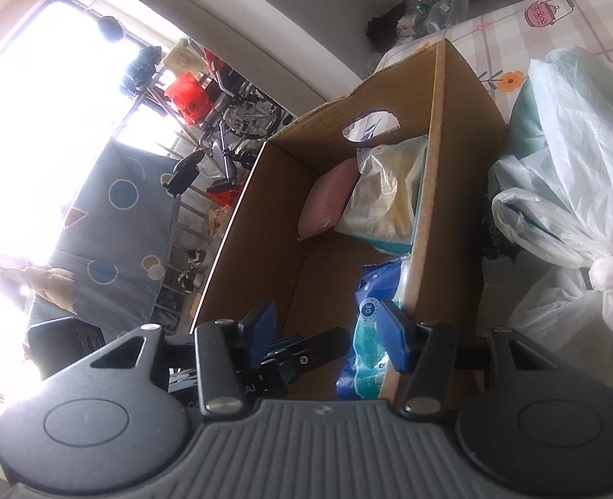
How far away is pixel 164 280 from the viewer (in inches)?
91.15

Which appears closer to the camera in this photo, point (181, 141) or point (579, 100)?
point (579, 100)

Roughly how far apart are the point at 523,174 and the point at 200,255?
2.313 m

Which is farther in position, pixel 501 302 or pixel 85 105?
pixel 85 105

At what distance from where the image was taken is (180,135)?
2382 mm

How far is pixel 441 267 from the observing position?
0.568 ft

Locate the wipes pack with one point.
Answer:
(369, 327)

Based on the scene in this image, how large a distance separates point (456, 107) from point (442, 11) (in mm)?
1399

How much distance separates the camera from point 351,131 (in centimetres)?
40.2

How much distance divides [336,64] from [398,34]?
37.8 centimetres

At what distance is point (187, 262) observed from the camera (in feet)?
7.880

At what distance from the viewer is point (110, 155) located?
6.712 ft

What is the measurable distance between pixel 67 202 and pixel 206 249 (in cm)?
111.5

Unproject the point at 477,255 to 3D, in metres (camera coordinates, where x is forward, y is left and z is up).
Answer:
(0.196, -0.108, -0.005)

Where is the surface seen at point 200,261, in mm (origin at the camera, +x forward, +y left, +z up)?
(2296, 739, -88)

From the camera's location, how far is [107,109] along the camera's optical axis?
2.073 meters

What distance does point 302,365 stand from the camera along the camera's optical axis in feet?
0.609

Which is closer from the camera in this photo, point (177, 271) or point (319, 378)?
point (319, 378)
